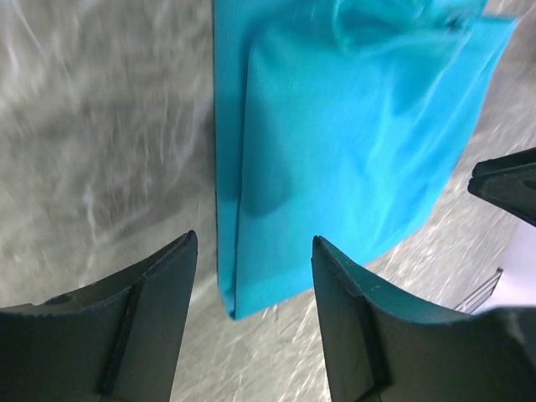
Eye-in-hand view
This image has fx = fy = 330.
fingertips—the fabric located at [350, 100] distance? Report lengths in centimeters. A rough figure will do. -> Around 10 centimeters.
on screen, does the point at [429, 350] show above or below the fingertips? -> Below.
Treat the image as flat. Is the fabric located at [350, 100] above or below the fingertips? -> Above.
